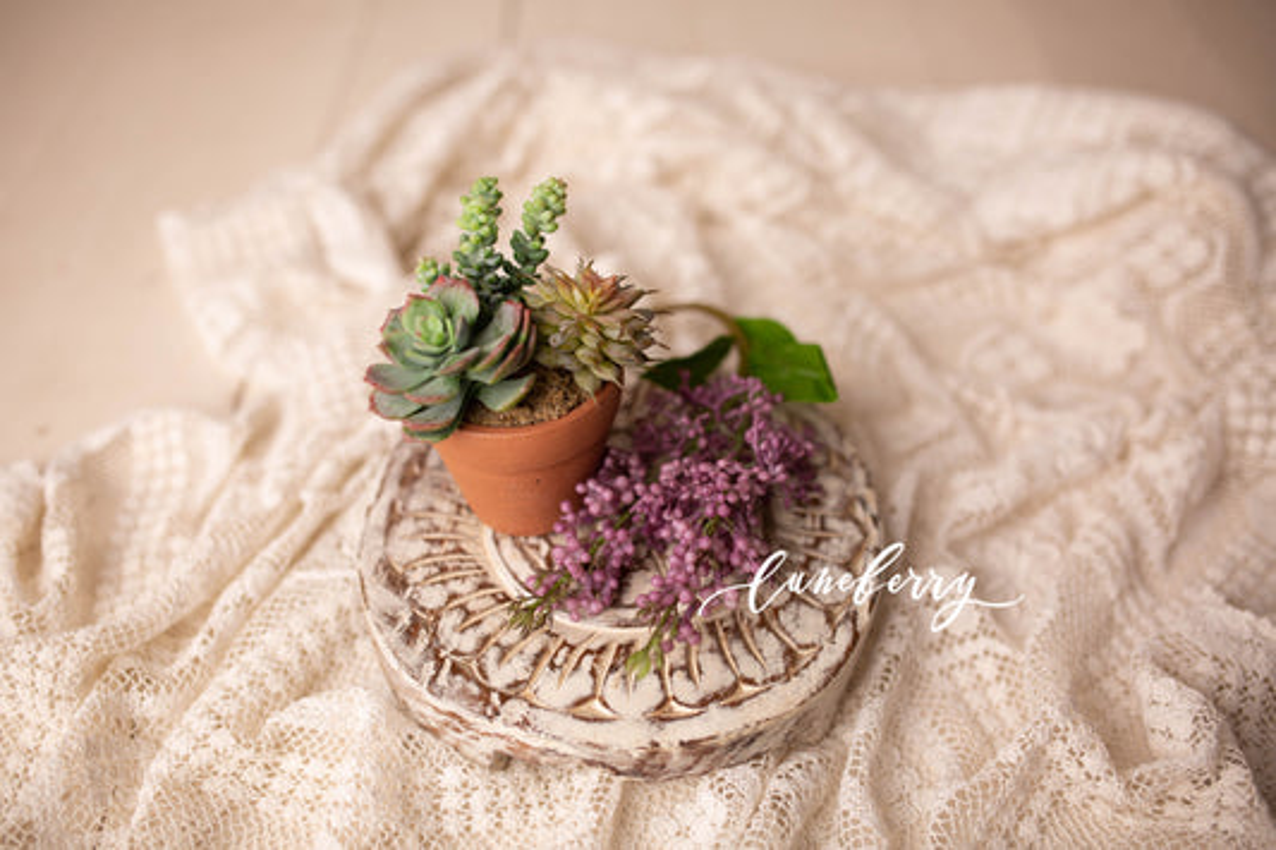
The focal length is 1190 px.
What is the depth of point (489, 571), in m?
0.533
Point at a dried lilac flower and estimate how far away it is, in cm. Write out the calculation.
Pixel: (678, 511)
Edge pixels: (532, 623), (779, 398)
Apparent span = √((779 − 532)² + (623 − 398)²) = 334 px
Physical span ≈ 14.2 cm
Distance from the camera = focal length × physical span ÷ apparent span = 1190 × 14.2 ÷ 334 = 50.6 cm
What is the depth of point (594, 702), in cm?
48.3
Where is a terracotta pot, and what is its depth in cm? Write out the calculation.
Pixel: (530, 465)
Edge pixels: (463, 494), (618, 405)
Apparent span = √((618 − 463)² + (494 − 405)²) = 179 px
Physical span ≈ 7.5 cm
Distance from the camera = focal length × physical span ÷ apparent span = 1190 × 7.5 ÷ 179 = 49.9 cm
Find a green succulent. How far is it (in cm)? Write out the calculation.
Pixel: (451, 357)
Edge pixels: (372, 405), (530, 312)
Apparent span = √((530 − 372)² + (405 − 312)²) = 183 px
Physical span ≈ 7.0 cm
Distance from the camera = focal length × physical span ÷ apparent span = 1190 × 7.0 ÷ 183 = 45.5 cm
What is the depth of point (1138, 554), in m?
0.625
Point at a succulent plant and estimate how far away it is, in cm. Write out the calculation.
Pixel: (501, 322)
Edge pixels: (372, 393), (621, 278)
Apparent span = √((621 − 372)² + (393 − 278)²) = 274 px
Physical span ≈ 10.7 cm
Distance from the camera = focal length × physical span ÷ apparent span = 1190 × 10.7 ÷ 274 = 46.5 cm
